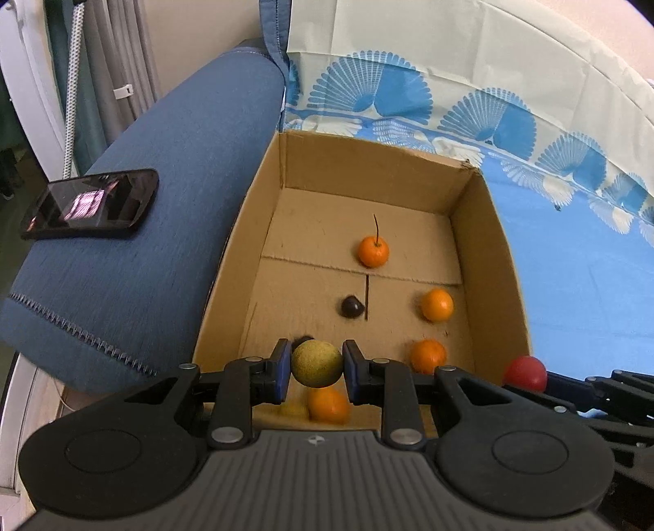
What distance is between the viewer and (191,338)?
26.5 cm

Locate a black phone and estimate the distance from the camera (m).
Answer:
[92, 204], 0.215 m

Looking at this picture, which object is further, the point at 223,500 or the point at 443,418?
the point at 443,418

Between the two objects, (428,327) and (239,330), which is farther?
(428,327)

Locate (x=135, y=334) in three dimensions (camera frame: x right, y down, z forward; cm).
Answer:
(-14.4, 4.7, 20.3)

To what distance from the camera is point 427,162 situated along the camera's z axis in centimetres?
37.0

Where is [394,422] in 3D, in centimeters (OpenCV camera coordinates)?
(1.8, 3.6, 6.6)

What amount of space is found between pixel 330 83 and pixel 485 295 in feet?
1.695

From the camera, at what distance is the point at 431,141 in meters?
0.604

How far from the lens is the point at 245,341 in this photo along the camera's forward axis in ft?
1.027

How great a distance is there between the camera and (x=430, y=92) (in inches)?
21.21

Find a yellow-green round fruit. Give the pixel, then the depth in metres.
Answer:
(317, 364), 0.127 metres

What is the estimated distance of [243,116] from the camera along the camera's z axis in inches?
15.31

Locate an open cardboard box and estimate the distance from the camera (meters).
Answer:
(245, 245), 0.303 meters

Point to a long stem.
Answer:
[377, 234]

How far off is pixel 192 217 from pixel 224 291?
87 millimetres

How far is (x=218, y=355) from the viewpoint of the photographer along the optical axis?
0.245m

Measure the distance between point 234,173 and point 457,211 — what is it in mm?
318

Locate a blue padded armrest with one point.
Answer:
(164, 204)

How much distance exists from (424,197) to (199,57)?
792 millimetres

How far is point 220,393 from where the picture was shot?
3.06 inches

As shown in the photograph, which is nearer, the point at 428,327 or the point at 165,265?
the point at 165,265
